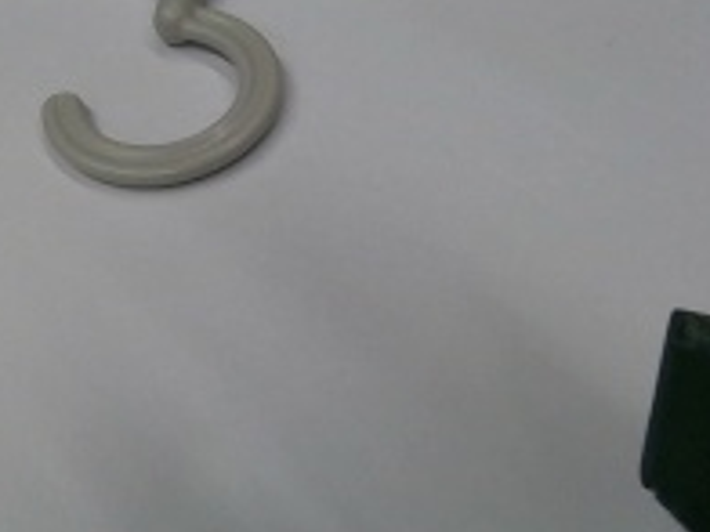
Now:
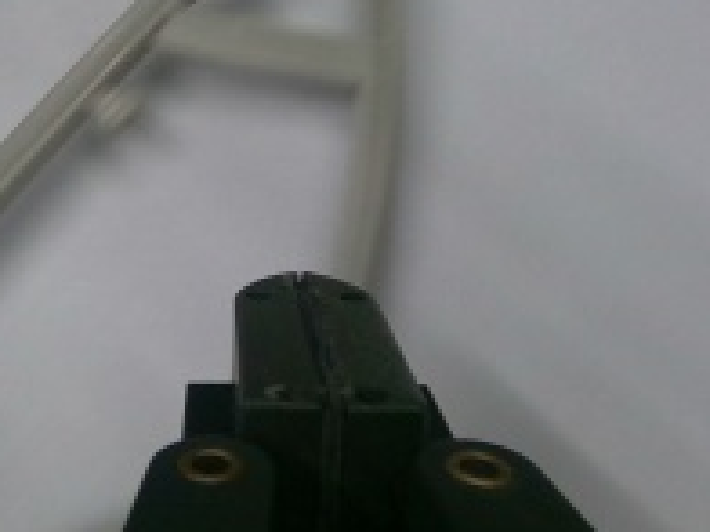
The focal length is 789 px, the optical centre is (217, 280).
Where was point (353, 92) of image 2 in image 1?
out of view
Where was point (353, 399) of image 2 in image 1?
on the gripper
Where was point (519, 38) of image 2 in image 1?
out of view
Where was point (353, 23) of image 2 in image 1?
out of view
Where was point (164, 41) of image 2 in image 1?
out of view
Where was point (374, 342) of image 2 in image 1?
on the gripper
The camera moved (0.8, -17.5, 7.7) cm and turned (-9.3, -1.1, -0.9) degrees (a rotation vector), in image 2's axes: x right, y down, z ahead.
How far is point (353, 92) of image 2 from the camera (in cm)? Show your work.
In image 1: out of view, so can't triangulate
Depth by eye ≈ 18.6 cm
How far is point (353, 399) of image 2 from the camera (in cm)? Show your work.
In image 1: it moves with the camera, so can't triangulate
Depth by eye ≈ 7.6 cm
